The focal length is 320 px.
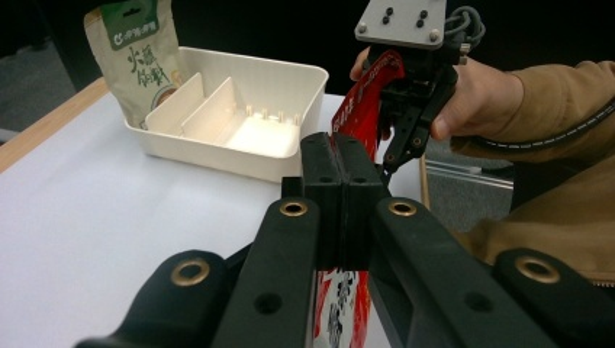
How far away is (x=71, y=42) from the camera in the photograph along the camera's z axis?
3.997ft

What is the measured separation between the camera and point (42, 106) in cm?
160.7

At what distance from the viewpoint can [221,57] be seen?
431mm

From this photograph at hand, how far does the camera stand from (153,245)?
1.039 ft

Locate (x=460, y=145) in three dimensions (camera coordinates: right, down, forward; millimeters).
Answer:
(177, -31, 357)

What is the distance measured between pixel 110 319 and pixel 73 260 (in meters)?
0.08

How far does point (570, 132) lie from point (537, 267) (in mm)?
345

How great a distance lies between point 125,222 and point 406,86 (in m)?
0.31

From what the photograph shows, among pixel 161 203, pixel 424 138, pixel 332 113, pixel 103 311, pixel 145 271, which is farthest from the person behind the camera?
pixel 332 113

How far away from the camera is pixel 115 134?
443 millimetres

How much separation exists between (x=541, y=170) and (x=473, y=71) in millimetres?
234

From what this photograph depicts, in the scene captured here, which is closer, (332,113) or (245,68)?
(245,68)

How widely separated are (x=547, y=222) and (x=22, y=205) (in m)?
0.57

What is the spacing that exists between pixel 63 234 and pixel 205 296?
1.175 feet

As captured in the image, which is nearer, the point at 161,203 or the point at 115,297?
the point at 115,297

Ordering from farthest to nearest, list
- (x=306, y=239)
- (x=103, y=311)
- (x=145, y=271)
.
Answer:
(x=145, y=271) → (x=103, y=311) → (x=306, y=239)

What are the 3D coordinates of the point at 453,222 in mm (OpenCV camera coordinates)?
(589, 197, 1252)

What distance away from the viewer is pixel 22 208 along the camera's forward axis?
344mm

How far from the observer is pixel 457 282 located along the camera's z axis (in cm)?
5.2

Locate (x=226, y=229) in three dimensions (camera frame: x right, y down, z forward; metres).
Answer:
(-0.084, 0.060, 0.334)

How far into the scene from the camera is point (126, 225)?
333 millimetres

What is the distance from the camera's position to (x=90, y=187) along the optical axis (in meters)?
0.37

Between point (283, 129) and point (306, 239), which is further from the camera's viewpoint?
point (283, 129)
